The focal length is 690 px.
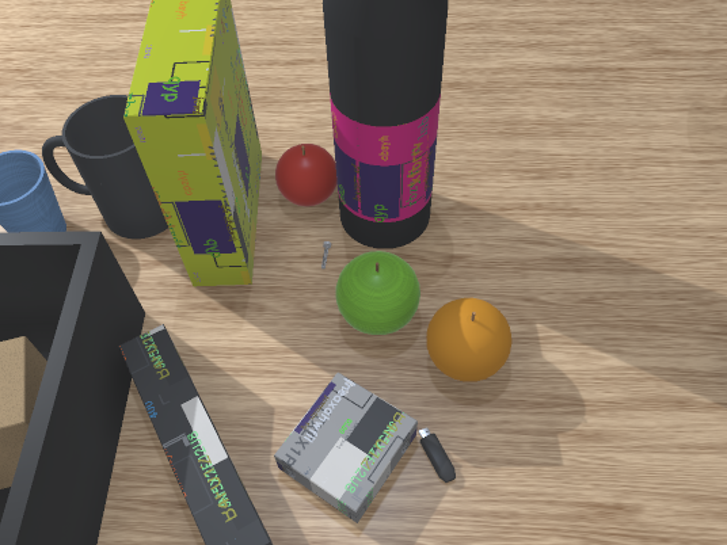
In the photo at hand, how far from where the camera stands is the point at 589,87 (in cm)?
77.3

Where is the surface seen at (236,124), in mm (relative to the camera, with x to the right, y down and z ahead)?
(-108, -126, 587)

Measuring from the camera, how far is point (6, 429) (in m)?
0.458

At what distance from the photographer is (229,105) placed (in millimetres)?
560

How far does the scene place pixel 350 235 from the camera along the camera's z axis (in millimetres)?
662

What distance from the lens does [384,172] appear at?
56.9 cm

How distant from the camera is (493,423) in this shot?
0.554 meters

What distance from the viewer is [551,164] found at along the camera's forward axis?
0.710 m

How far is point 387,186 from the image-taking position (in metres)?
0.583

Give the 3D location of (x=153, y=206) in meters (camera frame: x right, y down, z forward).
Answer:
(-0.196, -0.062, 0.644)

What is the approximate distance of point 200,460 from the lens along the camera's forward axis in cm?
49.1

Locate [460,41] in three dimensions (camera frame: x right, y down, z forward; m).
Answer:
(0.114, -0.272, 0.825)
